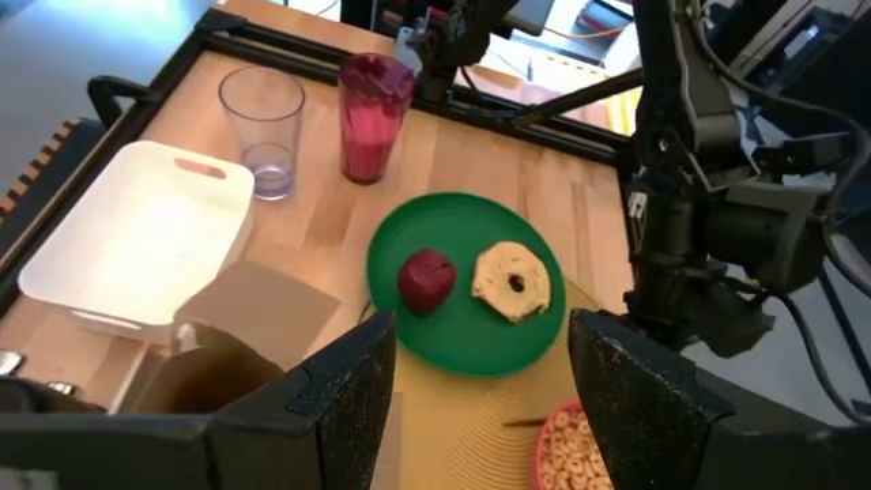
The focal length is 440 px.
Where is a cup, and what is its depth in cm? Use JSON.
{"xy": [261, 94], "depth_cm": 51.0}
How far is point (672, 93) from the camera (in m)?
0.349
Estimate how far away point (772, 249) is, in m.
0.309
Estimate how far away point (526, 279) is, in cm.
56.2
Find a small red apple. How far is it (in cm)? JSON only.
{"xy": [428, 272], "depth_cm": 46.7}
